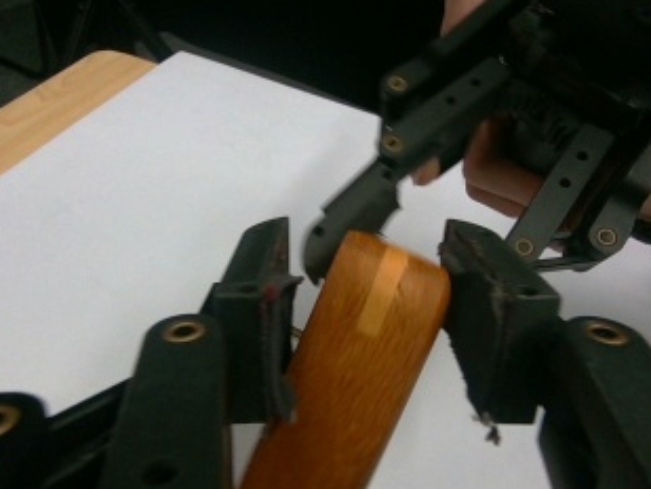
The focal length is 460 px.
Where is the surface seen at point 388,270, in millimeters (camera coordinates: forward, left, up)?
(92, -13, -5)

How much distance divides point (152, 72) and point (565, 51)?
0.423 m

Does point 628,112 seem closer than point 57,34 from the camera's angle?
Yes

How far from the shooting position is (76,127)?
1.298 ft

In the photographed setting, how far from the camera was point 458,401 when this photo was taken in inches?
11.00

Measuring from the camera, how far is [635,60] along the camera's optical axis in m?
0.137

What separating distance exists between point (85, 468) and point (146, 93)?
442mm

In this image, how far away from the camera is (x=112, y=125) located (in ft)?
1.323

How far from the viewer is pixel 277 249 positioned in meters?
0.096

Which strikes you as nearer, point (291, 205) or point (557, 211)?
point (557, 211)

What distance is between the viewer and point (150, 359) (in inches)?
2.58

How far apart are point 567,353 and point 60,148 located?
1.350 ft

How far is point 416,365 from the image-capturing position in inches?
3.59

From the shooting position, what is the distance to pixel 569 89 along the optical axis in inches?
5.70

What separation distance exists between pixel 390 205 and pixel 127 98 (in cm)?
37.0

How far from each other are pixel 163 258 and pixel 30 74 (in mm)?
1537

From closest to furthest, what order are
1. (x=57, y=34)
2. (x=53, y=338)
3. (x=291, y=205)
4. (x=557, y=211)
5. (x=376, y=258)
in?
1. (x=376, y=258)
2. (x=557, y=211)
3. (x=53, y=338)
4. (x=291, y=205)
5. (x=57, y=34)

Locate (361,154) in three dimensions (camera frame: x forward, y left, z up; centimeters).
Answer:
(42.2, -3.3, 8.3)

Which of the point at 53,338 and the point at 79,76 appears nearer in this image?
the point at 53,338

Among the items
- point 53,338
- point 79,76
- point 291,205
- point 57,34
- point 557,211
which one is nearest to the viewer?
point 557,211

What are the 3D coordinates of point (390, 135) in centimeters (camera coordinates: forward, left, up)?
(15.0, -2.1, 3.6)

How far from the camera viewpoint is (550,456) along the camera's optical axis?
0.072 meters

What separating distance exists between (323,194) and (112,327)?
0.188 metres
